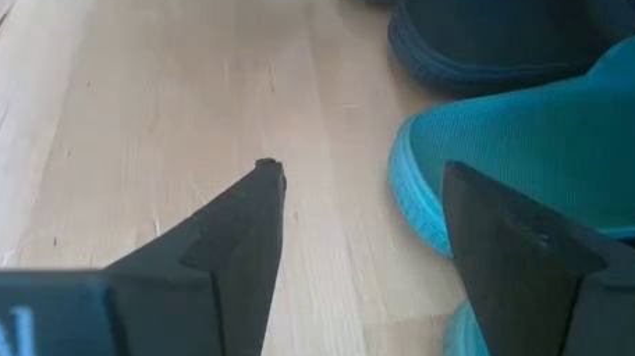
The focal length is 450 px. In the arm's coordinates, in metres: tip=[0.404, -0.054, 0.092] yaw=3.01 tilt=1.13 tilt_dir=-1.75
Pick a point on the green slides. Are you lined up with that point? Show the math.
Green slides: pixel (599, 148)
Where the gripper would land if it went straight down: (324, 330)
Offset right in the picture ≈ 0.137 m
Offset up in the picture ≈ 0.083 m
Picture right, in the arm's axes = (cos(yaw), sin(yaw)) = (cos(3.01), sin(3.01)) = (-0.991, 0.131)
Picture up, in the arm's axes = (-sin(yaw), cos(yaw)) = (-0.131, -0.991)
Move = offset right × picture right + offset up × picture up = 0.137 × (-0.991, 0.131) + 0.083 × (-0.131, -0.991) = (-0.147, -0.064) m
New position = tip + move = (0.404, -0.054) + (-0.147, -0.064) = (0.257, -0.118) m
Distance to move = √((-0.147)² + (-0.064)²) = 0.160 m
Lined up (within 0.02 m)? 0.160 ≥ 0.02, so no
